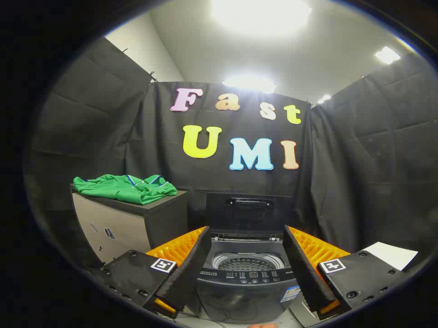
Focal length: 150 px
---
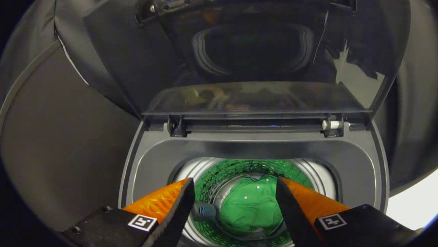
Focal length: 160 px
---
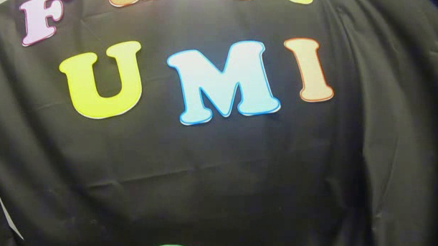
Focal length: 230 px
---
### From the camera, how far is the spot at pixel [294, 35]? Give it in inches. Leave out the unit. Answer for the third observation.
31.8

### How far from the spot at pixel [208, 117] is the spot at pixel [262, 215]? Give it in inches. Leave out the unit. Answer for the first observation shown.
40.0

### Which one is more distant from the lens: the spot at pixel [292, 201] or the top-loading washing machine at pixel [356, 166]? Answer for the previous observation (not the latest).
top-loading washing machine at pixel [356, 166]

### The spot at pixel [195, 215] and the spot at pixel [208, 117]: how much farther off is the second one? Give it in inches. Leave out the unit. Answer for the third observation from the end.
6.7

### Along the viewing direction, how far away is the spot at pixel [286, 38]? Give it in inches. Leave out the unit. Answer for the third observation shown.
31.7

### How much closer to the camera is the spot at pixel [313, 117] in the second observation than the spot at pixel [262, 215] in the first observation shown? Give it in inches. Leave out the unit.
14.1

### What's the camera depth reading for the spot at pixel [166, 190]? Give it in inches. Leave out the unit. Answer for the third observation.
30.9

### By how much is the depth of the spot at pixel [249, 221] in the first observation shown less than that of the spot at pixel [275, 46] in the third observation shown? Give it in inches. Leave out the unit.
10.3

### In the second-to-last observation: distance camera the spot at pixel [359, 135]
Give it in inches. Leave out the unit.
6.5

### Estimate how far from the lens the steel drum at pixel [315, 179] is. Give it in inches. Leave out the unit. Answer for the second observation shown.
8.4

